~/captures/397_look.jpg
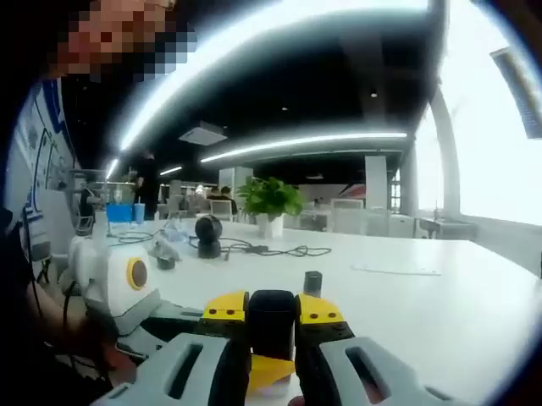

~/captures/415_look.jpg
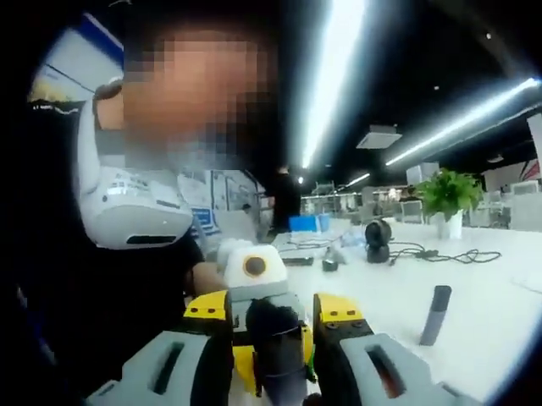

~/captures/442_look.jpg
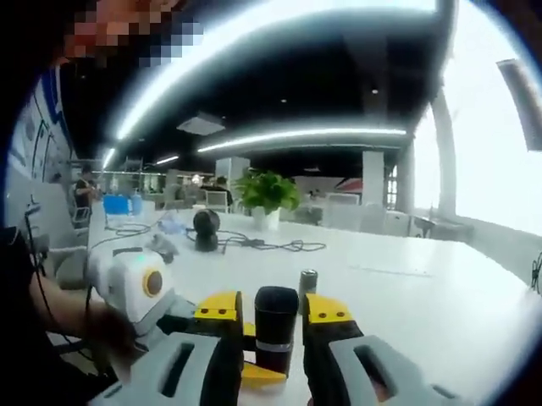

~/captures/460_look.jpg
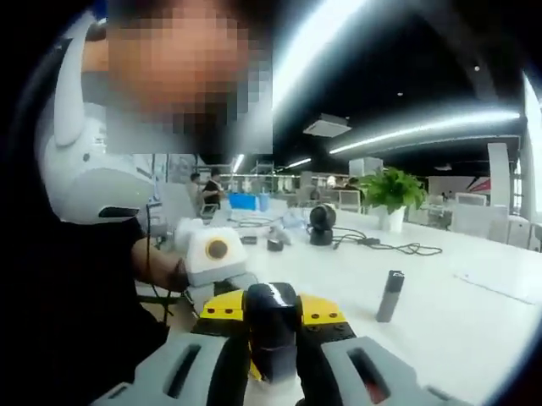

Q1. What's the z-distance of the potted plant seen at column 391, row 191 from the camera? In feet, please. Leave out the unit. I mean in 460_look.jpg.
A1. 2.3

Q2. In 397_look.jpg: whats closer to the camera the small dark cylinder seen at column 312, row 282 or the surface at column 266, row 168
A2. small dark cylinder seen at column 312, row 282

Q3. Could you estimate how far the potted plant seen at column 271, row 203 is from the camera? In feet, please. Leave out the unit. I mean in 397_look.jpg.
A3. 2.8

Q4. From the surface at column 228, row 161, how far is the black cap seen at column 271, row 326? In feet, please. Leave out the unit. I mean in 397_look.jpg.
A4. 16.5

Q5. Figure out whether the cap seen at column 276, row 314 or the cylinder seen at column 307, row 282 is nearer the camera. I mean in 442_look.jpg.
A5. cap

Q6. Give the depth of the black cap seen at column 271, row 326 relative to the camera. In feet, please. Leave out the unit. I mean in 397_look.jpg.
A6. 0.3

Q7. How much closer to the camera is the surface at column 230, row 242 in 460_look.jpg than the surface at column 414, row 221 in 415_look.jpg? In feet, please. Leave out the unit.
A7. 7.5

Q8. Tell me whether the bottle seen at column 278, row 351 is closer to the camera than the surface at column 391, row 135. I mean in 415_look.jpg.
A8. yes

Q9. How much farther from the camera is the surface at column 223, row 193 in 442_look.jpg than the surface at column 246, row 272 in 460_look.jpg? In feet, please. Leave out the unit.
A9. 9.9

